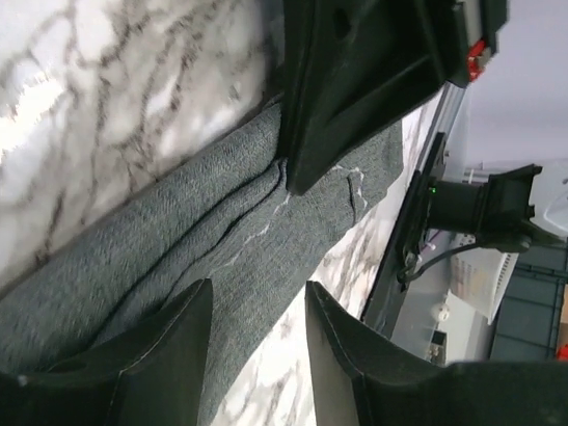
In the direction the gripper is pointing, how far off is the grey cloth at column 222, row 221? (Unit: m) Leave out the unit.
0.024
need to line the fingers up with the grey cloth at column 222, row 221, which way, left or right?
left
